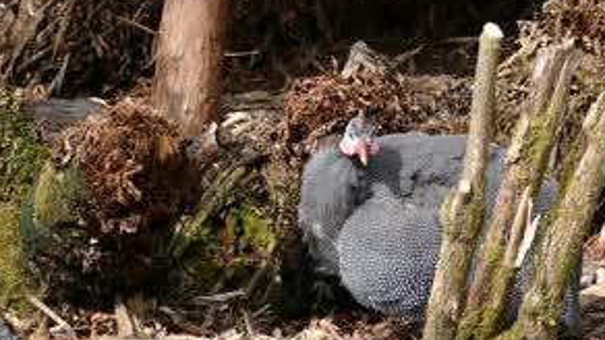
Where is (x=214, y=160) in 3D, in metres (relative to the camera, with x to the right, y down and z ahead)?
(-0.28, -0.03, 12.80)

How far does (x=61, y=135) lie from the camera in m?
12.5

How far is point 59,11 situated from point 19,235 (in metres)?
5.22

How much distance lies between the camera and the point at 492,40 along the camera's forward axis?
10.1 meters

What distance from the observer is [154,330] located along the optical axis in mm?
12246

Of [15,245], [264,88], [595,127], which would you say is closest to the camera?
[595,127]

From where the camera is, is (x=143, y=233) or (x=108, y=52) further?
(x=108, y=52)

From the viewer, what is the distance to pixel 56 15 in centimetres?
1756

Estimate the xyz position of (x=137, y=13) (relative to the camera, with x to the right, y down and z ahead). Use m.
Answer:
(-0.71, -0.68, 17.46)

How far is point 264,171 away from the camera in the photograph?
1293 centimetres

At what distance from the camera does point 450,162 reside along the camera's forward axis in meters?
11.9

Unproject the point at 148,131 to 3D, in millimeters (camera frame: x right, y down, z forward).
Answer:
(-442, -110, 11593)

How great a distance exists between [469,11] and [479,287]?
800cm

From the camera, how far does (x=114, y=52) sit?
17.4m

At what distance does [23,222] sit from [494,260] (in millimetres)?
2128

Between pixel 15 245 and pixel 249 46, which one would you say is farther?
pixel 249 46

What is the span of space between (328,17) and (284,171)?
5.38 meters

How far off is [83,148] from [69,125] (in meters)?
2.22

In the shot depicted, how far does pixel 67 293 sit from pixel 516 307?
1750mm

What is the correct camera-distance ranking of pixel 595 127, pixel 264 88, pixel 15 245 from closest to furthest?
1. pixel 595 127
2. pixel 15 245
3. pixel 264 88

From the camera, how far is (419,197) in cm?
1180

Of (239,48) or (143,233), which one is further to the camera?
(239,48)

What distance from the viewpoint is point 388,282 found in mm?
11467
